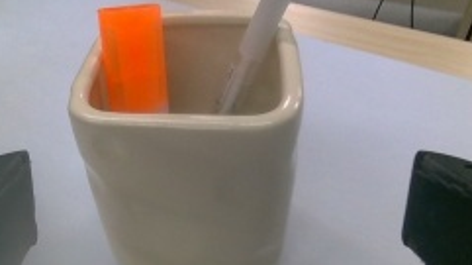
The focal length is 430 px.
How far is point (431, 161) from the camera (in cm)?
8.6
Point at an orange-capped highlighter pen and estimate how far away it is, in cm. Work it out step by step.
Position in the image: (132, 22)
Edge pixels: (102, 62), (162, 57)
Span in the image = √((162 - 102)² + (62 - 57)²) = 60 px
Actual span ≈ 2.3 cm
Distance = focal length × actual span / span in the image = 430 × 2.3 / 60 = 16.5 cm
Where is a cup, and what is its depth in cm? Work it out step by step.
Position in the image: (188, 165)
Edge pixels: (76, 145), (293, 157)
Span in the image = √((293 - 76)² + (157 - 145)²) = 217 px
Actual span ≈ 7.5 cm
Distance = focal length × actual span / span in the image = 430 × 7.5 / 217 = 14.9 cm
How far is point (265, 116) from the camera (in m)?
0.132
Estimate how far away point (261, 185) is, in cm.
14.6
